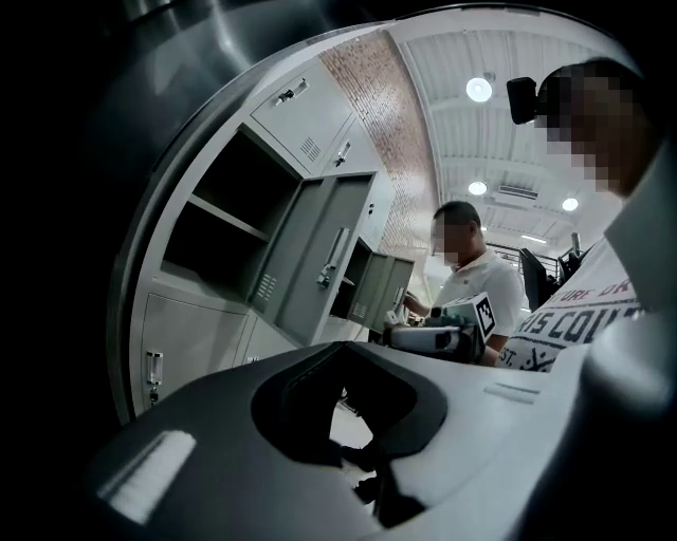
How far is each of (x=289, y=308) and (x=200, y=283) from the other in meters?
0.29

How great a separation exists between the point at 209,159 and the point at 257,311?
1.276 ft

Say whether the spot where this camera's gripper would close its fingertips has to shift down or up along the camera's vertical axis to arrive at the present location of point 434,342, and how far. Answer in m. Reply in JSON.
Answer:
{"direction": "down", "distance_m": 0.039}

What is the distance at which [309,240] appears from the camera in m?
0.38

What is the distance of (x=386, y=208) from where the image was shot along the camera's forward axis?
96.3cm

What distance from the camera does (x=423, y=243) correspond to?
405.2 cm

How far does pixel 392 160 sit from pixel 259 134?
2065mm

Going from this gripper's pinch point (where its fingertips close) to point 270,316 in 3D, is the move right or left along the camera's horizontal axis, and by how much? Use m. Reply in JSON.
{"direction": "left", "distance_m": 0.173}

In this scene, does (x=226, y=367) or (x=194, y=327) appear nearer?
(x=194, y=327)

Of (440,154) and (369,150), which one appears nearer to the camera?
(369,150)

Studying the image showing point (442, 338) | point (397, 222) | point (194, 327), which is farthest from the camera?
point (397, 222)

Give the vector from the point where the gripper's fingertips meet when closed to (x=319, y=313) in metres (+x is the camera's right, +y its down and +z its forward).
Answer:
(-0.044, 0.032, 0.189)

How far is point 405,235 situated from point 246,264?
2790 mm

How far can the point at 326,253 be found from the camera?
1.108 feet

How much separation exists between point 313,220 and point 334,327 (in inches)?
22.65

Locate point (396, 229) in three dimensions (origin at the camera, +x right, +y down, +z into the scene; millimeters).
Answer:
(877, -603, 2325)

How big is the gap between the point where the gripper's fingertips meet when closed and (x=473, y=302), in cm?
19.8

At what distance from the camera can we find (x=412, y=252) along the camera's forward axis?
3279 millimetres

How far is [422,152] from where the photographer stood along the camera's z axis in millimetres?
2795

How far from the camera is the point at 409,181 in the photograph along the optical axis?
2.44m

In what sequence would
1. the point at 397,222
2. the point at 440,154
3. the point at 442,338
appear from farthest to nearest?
1. the point at 440,154
2. the point at 397,222
3. the point at 442,338

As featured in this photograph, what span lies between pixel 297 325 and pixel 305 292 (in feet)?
0.24

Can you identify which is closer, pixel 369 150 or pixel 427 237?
pixel 369 150

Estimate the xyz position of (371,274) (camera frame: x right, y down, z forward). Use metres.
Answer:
(0.191, 0.029, 0.908)

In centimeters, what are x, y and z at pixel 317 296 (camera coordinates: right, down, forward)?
(-4.2, 5.5, 31.4)

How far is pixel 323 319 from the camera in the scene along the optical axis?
29.8 centimetres

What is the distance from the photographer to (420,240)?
372.5 centimetres
